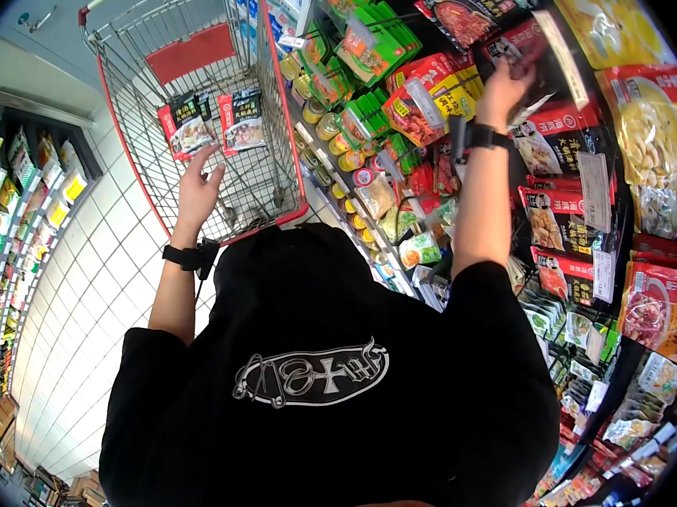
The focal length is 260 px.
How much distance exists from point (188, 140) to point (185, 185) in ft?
1.74

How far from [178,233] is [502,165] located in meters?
0.49

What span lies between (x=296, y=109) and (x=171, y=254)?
80.0 centimetres

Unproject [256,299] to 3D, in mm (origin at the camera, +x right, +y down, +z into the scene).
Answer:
(-100, 58, 308)

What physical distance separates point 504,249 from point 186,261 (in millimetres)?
470

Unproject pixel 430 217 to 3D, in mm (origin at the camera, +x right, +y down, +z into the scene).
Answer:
(403, -156, 1091)

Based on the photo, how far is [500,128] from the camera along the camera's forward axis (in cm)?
29.6

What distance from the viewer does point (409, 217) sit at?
1.04m

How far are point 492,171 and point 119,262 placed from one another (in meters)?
1.74

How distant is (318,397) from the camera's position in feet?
0.62

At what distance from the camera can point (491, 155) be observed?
0.31 meters

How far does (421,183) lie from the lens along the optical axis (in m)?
0.79

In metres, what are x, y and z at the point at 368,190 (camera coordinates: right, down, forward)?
(0.122, -0.252, 1.024)

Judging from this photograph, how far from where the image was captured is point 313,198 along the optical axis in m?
1.45

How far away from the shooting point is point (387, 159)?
0.69 metres

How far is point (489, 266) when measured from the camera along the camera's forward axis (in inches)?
12.52

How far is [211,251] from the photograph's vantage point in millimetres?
407
